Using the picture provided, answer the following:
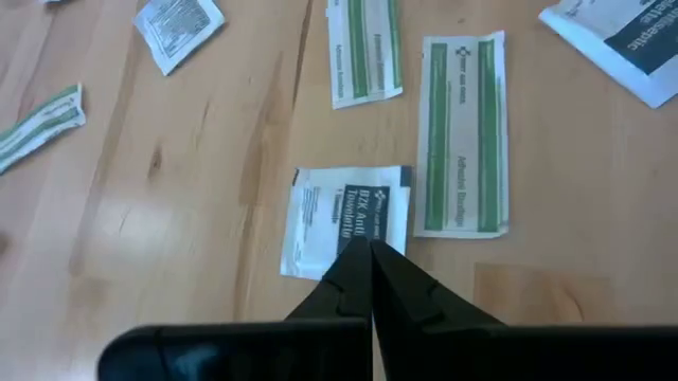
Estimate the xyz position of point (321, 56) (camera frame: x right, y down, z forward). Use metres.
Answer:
(-0.010, -0.070, 0.174)

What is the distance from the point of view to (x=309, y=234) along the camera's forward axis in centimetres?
15.1

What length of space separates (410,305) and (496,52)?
0.124 meters

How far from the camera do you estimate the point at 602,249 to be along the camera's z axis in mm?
116

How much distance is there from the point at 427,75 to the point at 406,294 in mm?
112

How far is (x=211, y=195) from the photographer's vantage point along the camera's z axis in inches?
6.91

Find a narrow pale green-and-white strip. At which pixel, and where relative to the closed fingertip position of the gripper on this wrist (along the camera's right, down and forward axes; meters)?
[463,134], offset (0.040, -0.043, 0.031)

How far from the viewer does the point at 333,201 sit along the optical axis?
15.1cm

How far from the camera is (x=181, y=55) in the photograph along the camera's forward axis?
20.7 centimetres

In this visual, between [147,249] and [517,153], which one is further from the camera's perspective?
[147,249]

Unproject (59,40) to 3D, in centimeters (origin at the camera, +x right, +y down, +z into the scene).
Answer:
(-21.4, -11.6, 25.8)

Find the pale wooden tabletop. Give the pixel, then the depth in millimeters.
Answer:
(191,191), 180 millimeters

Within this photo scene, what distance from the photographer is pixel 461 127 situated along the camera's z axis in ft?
0.464

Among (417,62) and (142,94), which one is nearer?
(417,62)

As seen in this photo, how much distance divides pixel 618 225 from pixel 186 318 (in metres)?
0.181

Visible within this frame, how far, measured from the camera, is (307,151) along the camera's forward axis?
6.41 inches

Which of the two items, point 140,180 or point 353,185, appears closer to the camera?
point 353,185

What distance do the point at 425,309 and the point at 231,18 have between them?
0.670 ft

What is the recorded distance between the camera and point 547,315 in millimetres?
116
